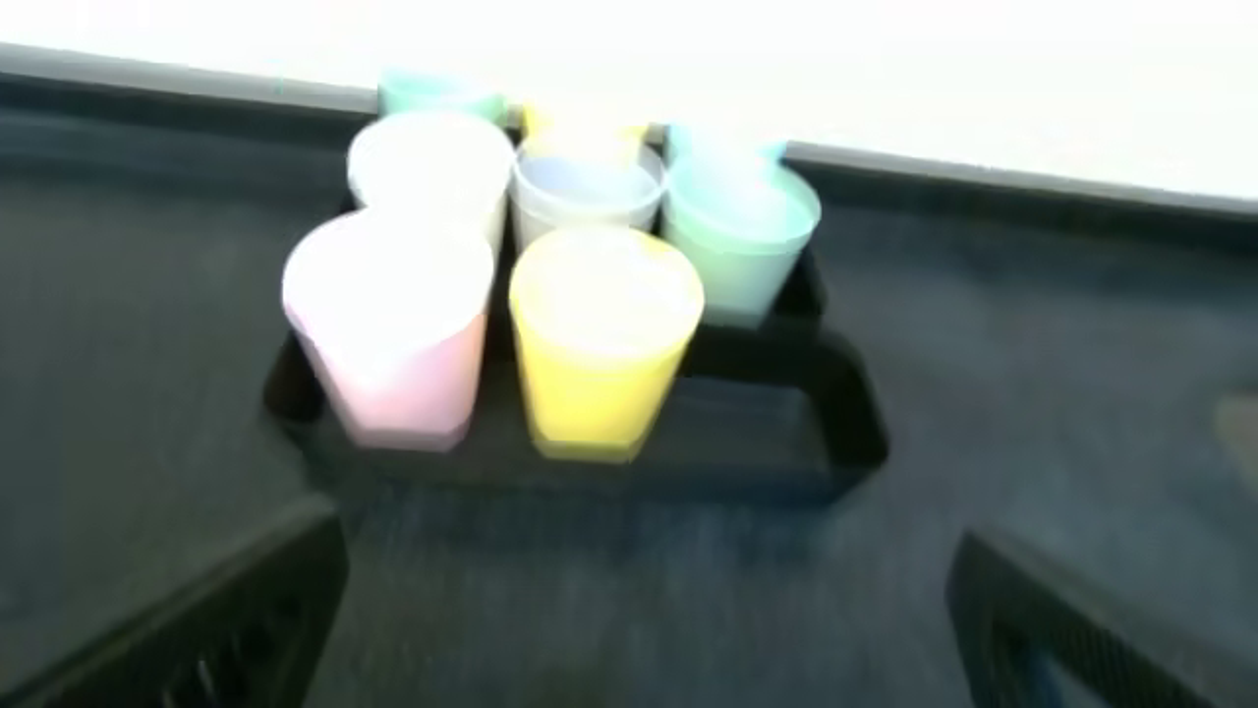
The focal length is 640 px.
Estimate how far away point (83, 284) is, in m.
0.340
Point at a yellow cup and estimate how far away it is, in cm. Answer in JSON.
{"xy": [604, 284], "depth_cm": 27.3}
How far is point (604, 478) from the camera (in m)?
0.271
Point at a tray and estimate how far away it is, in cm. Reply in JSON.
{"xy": [767, 433], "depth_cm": 32.3}
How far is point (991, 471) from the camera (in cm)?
32.5
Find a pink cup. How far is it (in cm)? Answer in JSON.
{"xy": [386, 284], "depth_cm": 26.8}
